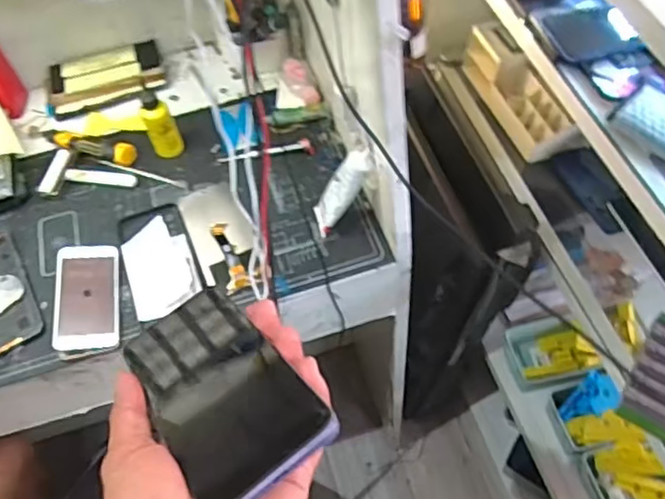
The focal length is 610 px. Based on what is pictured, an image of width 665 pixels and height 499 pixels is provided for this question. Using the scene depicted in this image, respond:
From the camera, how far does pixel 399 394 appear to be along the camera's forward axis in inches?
40.90

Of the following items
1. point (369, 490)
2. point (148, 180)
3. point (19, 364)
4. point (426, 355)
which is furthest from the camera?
point (369, 490)

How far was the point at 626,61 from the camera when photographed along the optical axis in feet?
2.338

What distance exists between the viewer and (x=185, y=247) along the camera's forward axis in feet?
2.401

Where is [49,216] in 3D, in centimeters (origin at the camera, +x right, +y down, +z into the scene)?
(-36.1, -4.2, 78.1)

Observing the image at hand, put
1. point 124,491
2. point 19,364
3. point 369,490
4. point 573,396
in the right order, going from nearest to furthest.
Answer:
point 124,491, point 19,364, point 573,396, point 369,490

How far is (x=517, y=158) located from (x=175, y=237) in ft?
1.807

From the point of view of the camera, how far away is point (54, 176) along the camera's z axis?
31.52 inches

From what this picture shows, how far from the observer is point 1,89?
84.7cm

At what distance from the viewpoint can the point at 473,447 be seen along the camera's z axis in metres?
1.321

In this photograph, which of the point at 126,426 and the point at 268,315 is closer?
the point at 126,426

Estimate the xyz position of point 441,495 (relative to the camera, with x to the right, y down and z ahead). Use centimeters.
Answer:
(22.6, 51.0, 127.0)

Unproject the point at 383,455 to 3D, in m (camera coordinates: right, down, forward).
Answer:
(0.112, 0.453, 1.345)

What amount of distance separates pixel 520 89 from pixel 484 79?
0.195 ft

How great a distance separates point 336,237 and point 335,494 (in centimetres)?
78.7

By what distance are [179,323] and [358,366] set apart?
1.011 meters

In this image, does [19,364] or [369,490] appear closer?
[19,364]

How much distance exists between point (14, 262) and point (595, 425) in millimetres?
879

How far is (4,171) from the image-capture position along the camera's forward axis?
2.549ft

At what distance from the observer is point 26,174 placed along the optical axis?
0.813 m

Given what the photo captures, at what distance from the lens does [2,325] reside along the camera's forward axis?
2.296 feet

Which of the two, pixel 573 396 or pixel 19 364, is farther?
pixel 573 396

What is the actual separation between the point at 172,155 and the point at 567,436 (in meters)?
0.754
